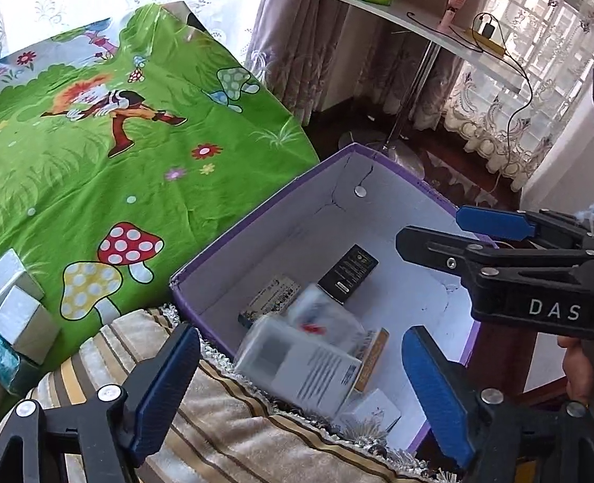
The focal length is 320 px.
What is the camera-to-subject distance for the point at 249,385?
0.185 m

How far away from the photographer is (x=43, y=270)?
0.232 meters

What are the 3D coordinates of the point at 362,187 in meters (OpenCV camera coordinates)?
(0.094, -0.077, 0.455)

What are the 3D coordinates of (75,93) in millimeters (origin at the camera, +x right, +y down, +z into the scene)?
(-367, -245, 401)

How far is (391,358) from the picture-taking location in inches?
13.96

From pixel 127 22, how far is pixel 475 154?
1634 mm

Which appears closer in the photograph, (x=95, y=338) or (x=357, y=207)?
(x=95, y=338)

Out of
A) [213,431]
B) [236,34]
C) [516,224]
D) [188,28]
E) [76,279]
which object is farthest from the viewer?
[236,34]

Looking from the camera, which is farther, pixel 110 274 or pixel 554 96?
pixel 554 96

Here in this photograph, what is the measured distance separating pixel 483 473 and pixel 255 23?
1.153 meters

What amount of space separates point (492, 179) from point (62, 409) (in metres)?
1.834

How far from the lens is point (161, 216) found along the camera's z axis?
0.294 metres

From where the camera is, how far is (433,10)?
1.094m

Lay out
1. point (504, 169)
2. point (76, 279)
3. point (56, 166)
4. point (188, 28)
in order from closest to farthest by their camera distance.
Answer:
1. point (76, 279)
2. point (56, 166)
3. point (188, 28)
4. point (504, 169)

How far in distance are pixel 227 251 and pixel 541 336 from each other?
3.951 ft

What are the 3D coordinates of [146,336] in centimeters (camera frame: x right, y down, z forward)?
(-10.2, 6.4, 19.5)

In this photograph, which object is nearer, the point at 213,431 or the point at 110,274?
the point at 213,431

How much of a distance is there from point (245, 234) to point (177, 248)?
0.070 metres

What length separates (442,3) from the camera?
1051 millimetres

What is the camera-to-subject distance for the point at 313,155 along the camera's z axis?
0.395 m

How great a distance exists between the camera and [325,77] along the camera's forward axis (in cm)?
126.2

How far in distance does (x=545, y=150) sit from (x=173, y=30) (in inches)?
63.31

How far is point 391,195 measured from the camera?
1.416 ft
